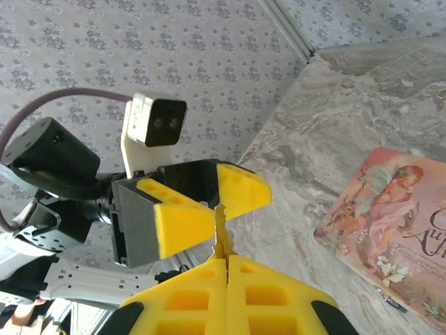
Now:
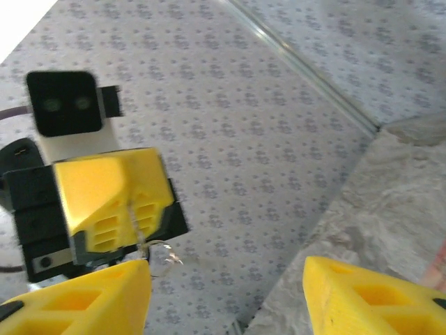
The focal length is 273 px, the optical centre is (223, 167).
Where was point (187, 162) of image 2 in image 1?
[121, 77]
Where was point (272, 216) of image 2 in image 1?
[210, 135]
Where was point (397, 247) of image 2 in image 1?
[322, 162]
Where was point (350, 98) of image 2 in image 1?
[292, 18]
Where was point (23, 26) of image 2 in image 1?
out of view
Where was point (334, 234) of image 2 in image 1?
[269, 152]
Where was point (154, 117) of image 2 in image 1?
[76, 16]
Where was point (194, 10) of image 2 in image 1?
out of view
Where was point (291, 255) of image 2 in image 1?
hidden
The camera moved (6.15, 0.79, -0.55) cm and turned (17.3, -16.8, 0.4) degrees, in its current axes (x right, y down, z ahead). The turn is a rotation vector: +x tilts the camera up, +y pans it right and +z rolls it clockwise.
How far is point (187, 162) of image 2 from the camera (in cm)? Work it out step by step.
Match in image 1: (121, 77)
Lens distortion: small
With the camera's turn undone = (121, 77) rotated by (-17.3, 16.8, -0.4) degrees = (208, 166)
Parallax in x = 208 - 187 = 21 px
Pixels from centre = 208 - 223 = -15 px
Depth = (focal length · move right - pixels from centre · move ahead) / parallax = (273 · 6.15 - (-15) · (-0.55)) / 21 = (1678.95 - 8.25) / 21 = 1670.7 / 21 = 79.6 cm
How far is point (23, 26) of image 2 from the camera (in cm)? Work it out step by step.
Match in image 1: out of view, so can't triangulate
Estimated depth ≈ 71.9 cm
